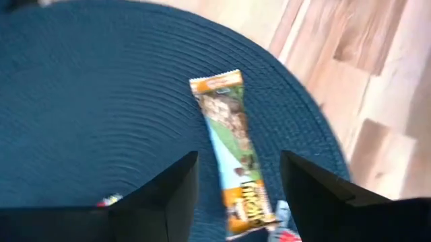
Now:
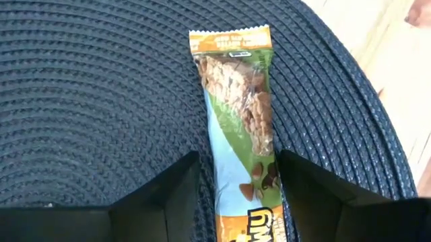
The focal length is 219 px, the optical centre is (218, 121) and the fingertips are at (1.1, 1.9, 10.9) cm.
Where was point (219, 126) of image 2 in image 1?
[218, 135]
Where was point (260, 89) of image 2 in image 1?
[238, 111]
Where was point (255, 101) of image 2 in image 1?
[236, 118]
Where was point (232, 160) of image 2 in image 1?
[229, 155]
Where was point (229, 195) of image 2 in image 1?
[227, 175]
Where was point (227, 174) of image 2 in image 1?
[227, 164]
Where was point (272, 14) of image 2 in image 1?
[247, 61]
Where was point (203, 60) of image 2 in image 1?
[201, 98]
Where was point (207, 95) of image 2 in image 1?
[207, 118]
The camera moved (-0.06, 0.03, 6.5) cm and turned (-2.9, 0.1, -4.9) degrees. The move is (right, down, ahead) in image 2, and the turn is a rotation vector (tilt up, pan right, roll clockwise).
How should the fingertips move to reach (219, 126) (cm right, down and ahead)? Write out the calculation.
In image 1: (218, 135)
Lens distortion: small
With the camera's turn undone = (218, 135) rotated by (2.9, -0.1, 4.9) degrees = (217, 124)
Shift in x = 217 − 219 = -2 px, too small to triangulate
Estimated depth ≈ 10.3 cm
Right of the camera = (x − centre x) × depth / focal length = (219 − 218) × 10.3 / 219 = 0.0 cm
Down from the camera = (y − centre y) × depth / focal length = (126 − 121) × 10.3 / 219 = 0.2 cm
Offset = (right, down, depth) − fingertips = (0.0, 0.2, 10.3) − (1.1, 1.9, 10.9) = (-1.1, -1.7, -0.6) cm
Would closing now pinch that exact spot? maybe
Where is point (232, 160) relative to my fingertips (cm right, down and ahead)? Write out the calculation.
In image 1: (229, 155)
Lens distortion: small, but the shift is too small to rely on once the turn is undone
Estimated depth ≈ 10.2 cm
Right of the camera = (x − centre x) × depth / focal length = (232 − 218) × 10.2 / 219 = 0.7 cm
Down from the camera = (y − centre y) × depth / focal length = (160 − 121) × 10.2 / 219 = 1.8 cm
Offset = (right, down, depth) − fingertips = (0.7, 1.8, 10.2) − (1.1, 1.9, 10.9) = (-0.4, -0.1, -0.7) cm
Would closing now pinch that exact spot? yes
